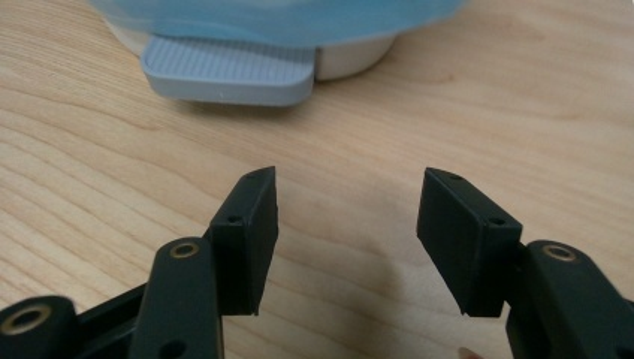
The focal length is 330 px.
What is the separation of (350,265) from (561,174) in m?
0.109

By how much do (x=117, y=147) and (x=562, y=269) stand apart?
15.9cm

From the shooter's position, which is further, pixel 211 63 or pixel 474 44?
pixel 474 44

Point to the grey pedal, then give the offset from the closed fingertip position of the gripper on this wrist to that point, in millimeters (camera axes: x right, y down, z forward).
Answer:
[228, 71], offset (-42, -49, 9)

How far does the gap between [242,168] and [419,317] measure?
0.295 feet

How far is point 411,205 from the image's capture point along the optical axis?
0.442ft

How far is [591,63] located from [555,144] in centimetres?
7.7

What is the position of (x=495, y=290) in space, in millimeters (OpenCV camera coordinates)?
(40, 25, 72)

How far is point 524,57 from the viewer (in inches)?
7.42

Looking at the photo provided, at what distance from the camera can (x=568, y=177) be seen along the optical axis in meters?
0.147

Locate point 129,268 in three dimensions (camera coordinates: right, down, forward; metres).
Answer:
(-0.066, 0.031, 0.115)

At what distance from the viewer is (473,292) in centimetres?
7.3

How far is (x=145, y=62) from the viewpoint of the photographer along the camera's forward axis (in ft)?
0.396

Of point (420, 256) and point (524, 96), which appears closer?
point (420, 256)

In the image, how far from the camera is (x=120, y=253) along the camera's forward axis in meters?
0.118

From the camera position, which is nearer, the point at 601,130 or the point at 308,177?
the point at 308,177

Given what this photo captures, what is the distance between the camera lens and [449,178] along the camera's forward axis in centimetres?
8.9

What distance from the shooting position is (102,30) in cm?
17.9
